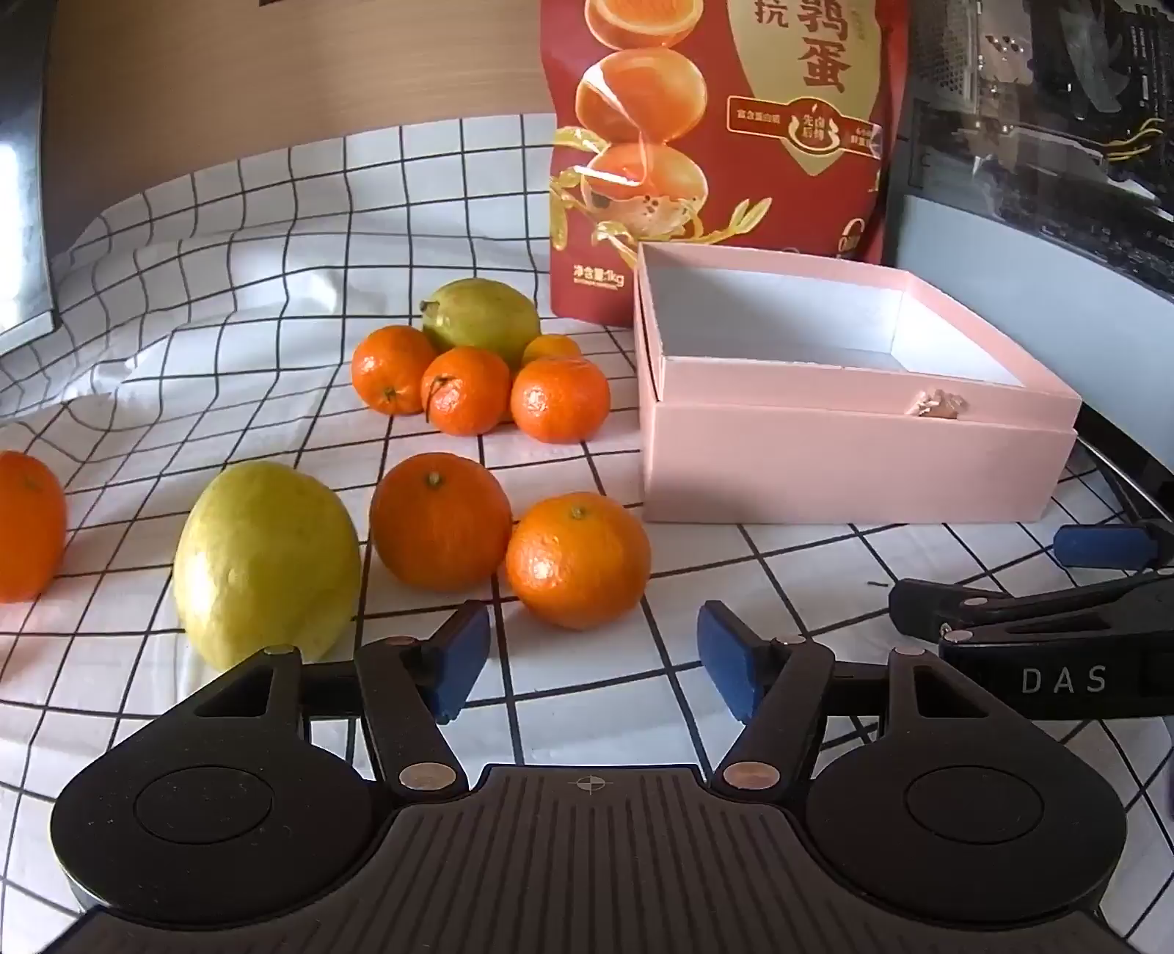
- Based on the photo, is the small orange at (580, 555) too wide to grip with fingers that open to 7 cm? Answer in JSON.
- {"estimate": false}
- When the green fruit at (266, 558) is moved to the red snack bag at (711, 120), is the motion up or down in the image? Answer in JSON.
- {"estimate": "up"}
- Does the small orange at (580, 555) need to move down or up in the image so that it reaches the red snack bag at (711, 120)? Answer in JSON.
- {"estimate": "up"}
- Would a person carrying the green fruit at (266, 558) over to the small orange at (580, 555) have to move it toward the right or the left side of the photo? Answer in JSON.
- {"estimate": "right"}
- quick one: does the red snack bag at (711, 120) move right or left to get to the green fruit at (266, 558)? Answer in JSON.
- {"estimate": "left"}
